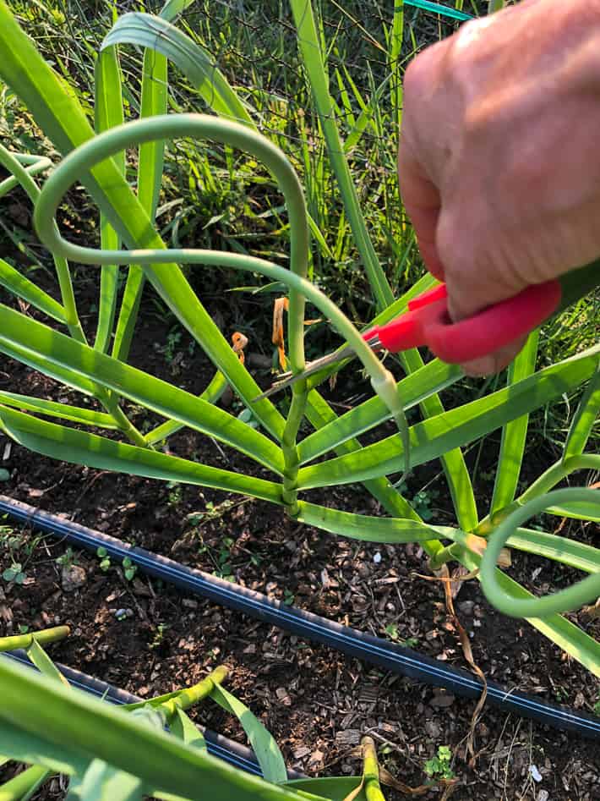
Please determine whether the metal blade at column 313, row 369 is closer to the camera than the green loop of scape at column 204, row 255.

No.

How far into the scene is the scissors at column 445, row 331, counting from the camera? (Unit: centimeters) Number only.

36.7

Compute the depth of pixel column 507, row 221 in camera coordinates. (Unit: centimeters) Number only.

32.6

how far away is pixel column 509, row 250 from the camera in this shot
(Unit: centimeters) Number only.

33.2

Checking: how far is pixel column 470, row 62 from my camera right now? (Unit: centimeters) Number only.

33.7

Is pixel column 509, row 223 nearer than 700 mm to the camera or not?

Yes.

